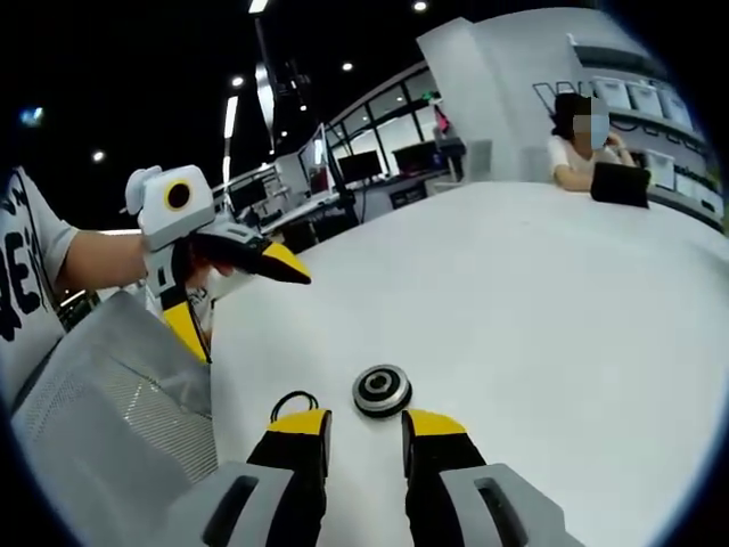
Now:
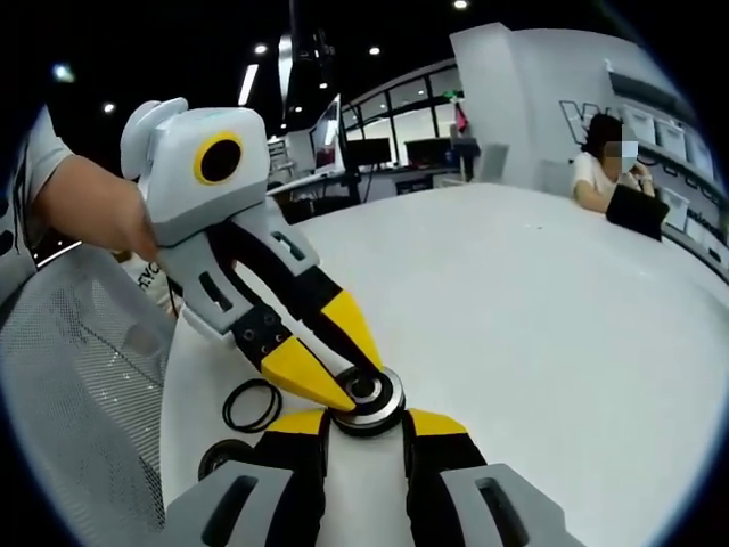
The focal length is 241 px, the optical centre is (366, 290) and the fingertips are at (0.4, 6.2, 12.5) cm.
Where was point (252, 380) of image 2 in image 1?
[294, 391]
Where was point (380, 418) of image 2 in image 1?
[393, 403]
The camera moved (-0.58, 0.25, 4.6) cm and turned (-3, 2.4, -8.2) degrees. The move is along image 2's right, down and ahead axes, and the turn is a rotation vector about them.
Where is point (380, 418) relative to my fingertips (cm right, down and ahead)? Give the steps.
Same point in image 1: (393, 403)
Lens distortion: too large to triangulate
Depth by eye ≈ 10.9 cm
Right of the camera ≈ 0.7 cm
Down from the camera ≈ 6.4 cm
From the fingertips = (right, down, depth) − fingertips = (0.7, 6.4, 10.9) − (0.4, 6.2, 12.5) = (0.3, 0.2, -1.6) cm
Between the fingers? yes
